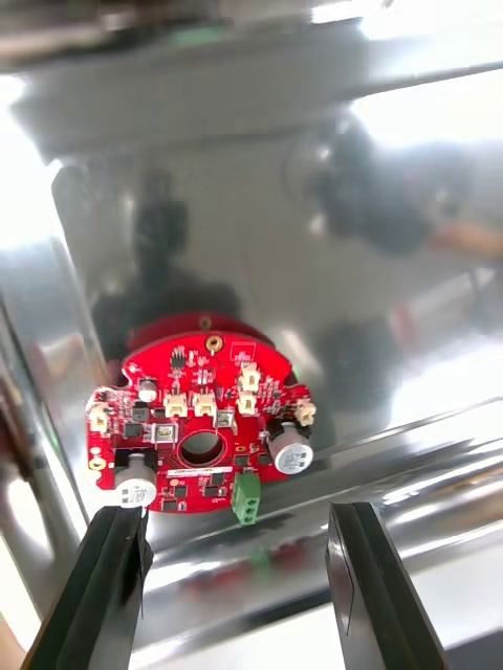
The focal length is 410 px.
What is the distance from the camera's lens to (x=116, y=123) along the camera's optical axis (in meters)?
0.144

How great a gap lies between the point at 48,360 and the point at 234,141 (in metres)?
0.110

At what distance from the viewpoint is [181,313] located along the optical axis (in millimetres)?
166

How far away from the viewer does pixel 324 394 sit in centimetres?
18.8

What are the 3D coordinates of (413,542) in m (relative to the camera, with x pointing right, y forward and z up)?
(0.081, 0.192, -0.103)

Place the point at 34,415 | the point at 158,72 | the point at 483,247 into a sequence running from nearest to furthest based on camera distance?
the point at 158,72 < the point at 34,415 < the point at 483,247

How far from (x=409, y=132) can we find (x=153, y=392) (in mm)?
143

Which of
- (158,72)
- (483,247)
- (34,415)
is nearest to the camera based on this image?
(158,72)

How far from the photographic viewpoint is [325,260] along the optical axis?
0.171m

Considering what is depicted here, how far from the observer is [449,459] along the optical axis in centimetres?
20.9

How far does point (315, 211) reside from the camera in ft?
0.542

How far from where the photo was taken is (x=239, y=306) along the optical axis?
0.170m

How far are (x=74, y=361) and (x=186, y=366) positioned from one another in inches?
1.81

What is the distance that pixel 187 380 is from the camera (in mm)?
156

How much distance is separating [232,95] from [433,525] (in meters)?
0.210

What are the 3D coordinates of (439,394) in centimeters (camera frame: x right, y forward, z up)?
(9.7, 20.0, -3.4)

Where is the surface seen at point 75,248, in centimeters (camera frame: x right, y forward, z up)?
(-6.1, 15.2, 2.8)

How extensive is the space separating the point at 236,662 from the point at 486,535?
14.9cm

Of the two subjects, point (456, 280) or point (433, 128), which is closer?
point (433, 128)

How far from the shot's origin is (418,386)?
7.73 inches

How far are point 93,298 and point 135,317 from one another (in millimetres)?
17

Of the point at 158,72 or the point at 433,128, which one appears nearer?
the point at 158,72

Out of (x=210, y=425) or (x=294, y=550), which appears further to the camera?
(x=294, y=550)
